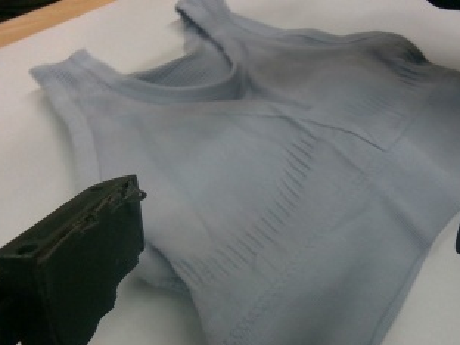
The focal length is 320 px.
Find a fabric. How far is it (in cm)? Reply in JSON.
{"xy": [298, 137], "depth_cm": 22.1}
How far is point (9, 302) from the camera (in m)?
0.056
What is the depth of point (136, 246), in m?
0.088
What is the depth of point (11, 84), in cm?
28.2
